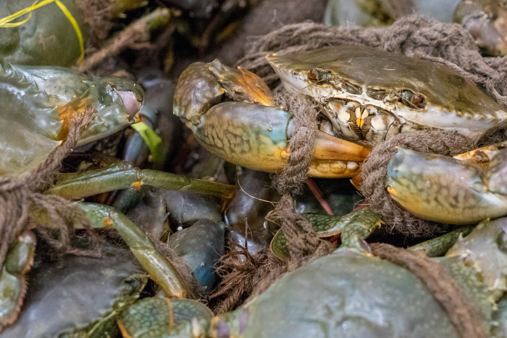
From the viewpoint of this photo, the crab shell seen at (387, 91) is thirty-one centimetres away.
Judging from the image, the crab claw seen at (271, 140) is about eight centimetres long.
